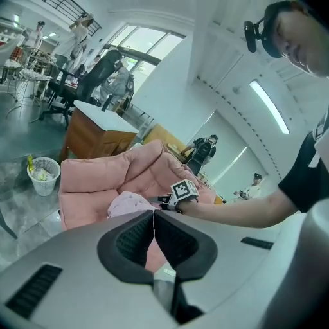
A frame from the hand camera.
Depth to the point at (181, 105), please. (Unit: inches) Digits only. 107.7
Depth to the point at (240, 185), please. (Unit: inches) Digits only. 136.3
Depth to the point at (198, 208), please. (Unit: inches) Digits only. 13.0
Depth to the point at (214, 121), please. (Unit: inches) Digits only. 114.1
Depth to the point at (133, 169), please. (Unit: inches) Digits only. 26.9
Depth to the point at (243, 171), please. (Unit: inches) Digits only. 130.2
